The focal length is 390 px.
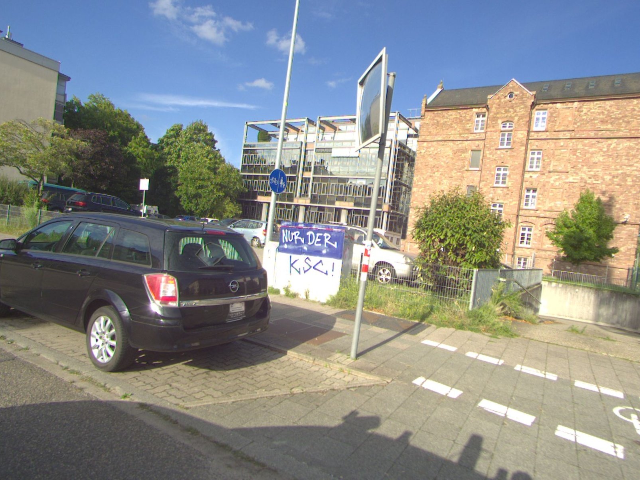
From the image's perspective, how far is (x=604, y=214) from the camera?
99.2ft

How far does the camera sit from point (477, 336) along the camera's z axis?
21.7 feet

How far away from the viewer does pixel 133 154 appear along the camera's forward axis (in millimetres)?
49714

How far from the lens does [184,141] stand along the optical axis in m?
57.7

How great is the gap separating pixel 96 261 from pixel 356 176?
156 ft

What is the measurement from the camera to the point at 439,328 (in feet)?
22.9

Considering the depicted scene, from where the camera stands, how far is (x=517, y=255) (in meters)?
39.5

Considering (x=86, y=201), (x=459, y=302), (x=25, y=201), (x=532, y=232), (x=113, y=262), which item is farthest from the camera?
(x=532, y=232)

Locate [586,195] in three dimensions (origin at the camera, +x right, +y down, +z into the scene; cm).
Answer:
(2158, -344, 3067)

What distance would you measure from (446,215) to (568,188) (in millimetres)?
35217

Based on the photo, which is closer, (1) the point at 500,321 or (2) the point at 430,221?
(1) the point at 500,321

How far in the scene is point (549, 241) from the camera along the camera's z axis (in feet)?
125

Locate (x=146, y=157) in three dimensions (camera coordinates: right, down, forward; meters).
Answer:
(-21.47, -9.91, 50.95)

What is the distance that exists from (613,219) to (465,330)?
30.0 m

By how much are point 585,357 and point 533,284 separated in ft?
45.1

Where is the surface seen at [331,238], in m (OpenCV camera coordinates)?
(0.25, -0.02, 8.52)

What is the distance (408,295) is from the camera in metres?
8.88

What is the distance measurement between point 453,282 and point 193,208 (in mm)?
47331

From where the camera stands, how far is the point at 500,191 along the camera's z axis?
40.4 metres

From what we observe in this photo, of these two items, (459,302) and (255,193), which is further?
(255,193)

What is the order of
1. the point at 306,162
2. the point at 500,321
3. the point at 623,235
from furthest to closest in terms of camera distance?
the point at 306,162 > the point at 623,235 > the point at 500,321

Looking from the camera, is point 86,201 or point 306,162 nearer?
point 86,201

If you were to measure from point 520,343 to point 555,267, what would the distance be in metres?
32.6
